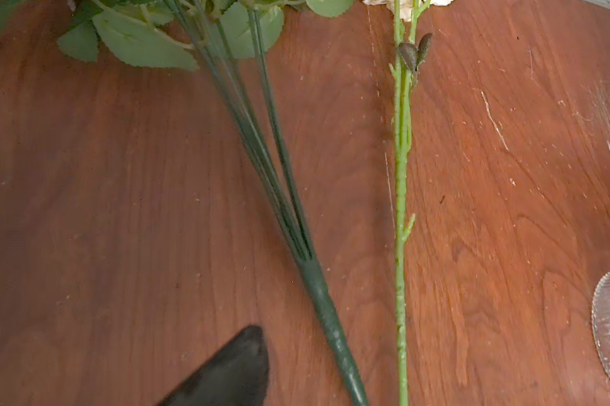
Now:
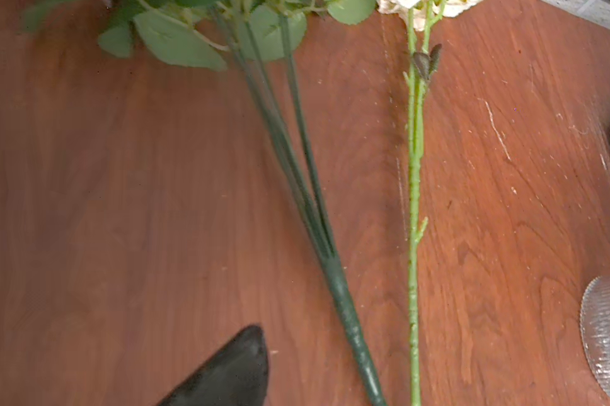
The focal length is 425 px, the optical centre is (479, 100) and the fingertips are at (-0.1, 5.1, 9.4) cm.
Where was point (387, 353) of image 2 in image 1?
[374, 356]
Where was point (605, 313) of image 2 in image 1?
out of view
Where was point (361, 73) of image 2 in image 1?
[346, 67]
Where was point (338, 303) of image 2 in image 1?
[318, 307]
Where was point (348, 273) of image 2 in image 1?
[330, 275]
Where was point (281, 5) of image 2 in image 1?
out of view
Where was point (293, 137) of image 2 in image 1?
[265, 135]
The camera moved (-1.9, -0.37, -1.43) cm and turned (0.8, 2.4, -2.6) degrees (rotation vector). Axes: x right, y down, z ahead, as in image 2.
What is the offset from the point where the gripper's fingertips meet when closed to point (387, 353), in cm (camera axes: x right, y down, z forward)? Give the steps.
Match in image 1: (374, 356)
Lens distortion: small
Corrected for the turn = (374, 356) rotated by (-0.8, -2.4, 2.6) degrees = (342, 362)
Shift in x = 342 - 387 = -45 px
Pixels from centre = 342 - 479 = -137 px
Depth = (focal length · move right - pixels from centre · move ahead) / shift = (425 · (-1.9) - (-137) · (-1.43)) / (-45) = (-807.5 - 195.91) / (-45) = -1003.41 / (-45) = 22.3 cm
Right of the camera ≈ -4.8 cm
Down from the camera ≈ 12.5 cm
From the fingertips = (right, down, depth) - fingertips = (-4.8, 12.5, 22.3) - (-0.1, 5.1, 9.4) = (-4.7, 7.4, 12.9) cm
Is that point where the fingertips would close? no
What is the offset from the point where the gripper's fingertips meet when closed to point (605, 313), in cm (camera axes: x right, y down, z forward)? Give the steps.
Match in image 1: out of view, so can't triangulate
Depth ≈ 31.9 cm
Right of the camera ≈ 9.5 cm
Down from the camera ≈ 15.0 cm
From the fingertips = (right, down, depth) - fingertips = (9.5, 15.0, 31.9) - (-0.1, 5.1, 9.4) = (9.6, 9.9, 22.5) cm
Is that point where the fingertips would close? no
